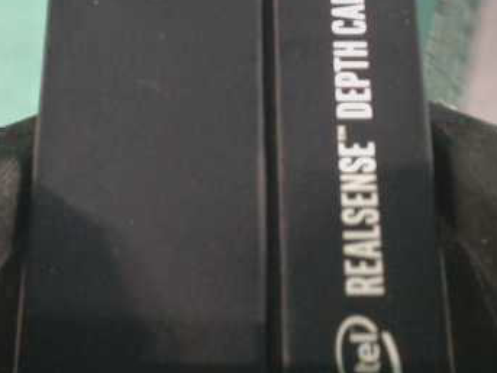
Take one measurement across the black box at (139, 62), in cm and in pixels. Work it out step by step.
Physical size ~ 3.1 cm
Edge pixels: (45, 62), (261, 62)
Size in the image = 261 - 45 = 216 px
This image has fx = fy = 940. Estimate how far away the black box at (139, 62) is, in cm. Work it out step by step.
Depth = focal length * physical size / size in the image = 940 * 3.1 / 216 = 13.5 cm
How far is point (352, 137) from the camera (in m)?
0.132
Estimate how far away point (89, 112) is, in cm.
13.1
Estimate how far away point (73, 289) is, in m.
0.122
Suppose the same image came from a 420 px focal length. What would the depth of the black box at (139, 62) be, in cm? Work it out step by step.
Depth = focal length * physical size / size in the image = 420 * 3.1 / 216 = 6.0 cm
